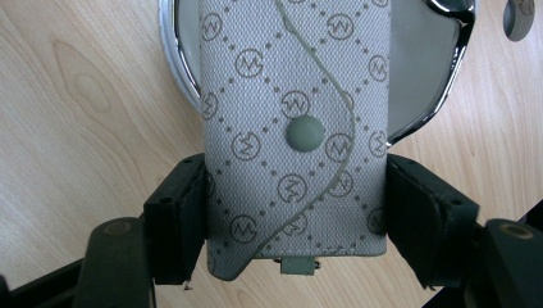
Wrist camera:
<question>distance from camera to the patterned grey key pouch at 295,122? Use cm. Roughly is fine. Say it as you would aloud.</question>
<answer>seven centimetres</answer>
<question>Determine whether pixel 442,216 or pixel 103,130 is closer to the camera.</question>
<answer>pixel 442,216</answer>
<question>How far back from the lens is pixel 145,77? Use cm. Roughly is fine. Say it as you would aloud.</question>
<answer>seventeen centimetres</answer>
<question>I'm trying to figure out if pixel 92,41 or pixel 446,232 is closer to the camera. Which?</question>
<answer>pixel 446,232</answer>
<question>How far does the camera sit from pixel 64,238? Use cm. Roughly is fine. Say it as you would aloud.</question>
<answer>eighteen centimetres</answer>
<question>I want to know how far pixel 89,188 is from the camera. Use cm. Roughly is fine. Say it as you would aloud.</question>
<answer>seventeen centimetres</answer>
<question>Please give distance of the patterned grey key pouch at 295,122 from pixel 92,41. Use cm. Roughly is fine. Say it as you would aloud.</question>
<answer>fifteen centimetres</answer>
